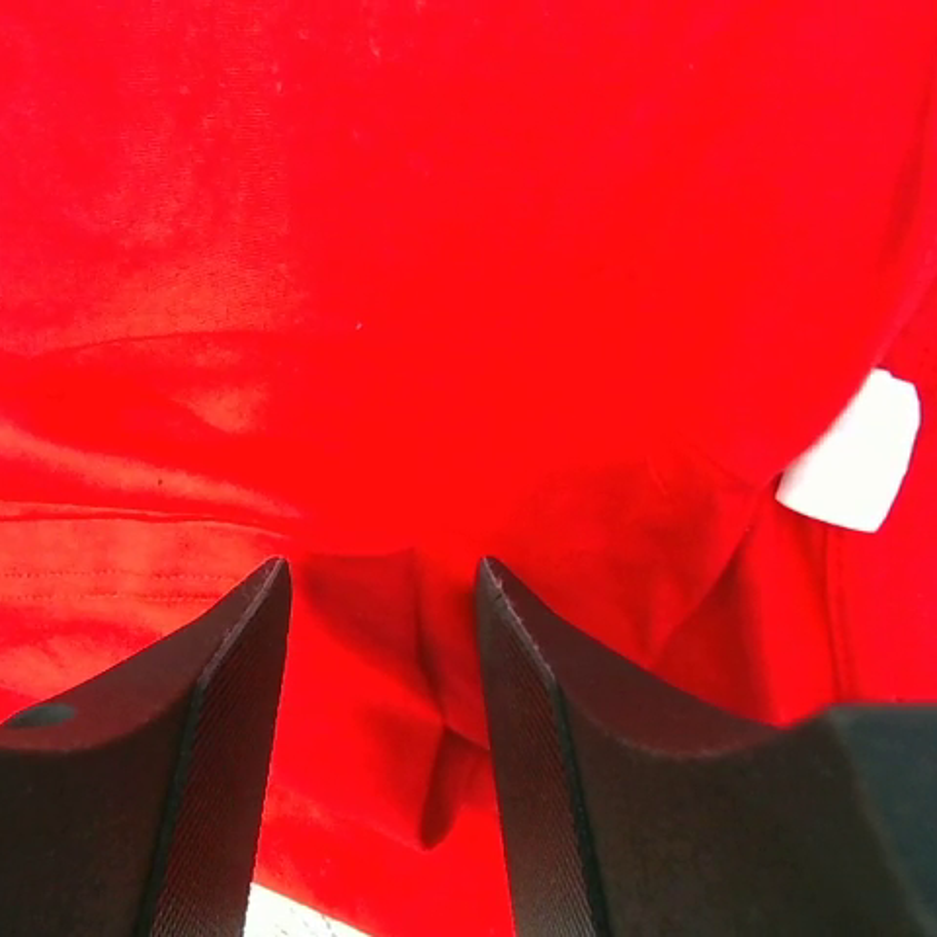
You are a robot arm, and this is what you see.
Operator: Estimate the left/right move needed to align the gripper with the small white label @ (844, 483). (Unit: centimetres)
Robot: About 7.8 centimetres right, I think.
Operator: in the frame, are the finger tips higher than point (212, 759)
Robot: Yes.
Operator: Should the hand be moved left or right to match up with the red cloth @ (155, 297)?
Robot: It's left for the red cloth @ (155, 297).
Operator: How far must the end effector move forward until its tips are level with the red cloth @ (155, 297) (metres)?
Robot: I'd say 0.064 metres.
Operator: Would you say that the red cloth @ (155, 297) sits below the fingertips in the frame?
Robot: No.
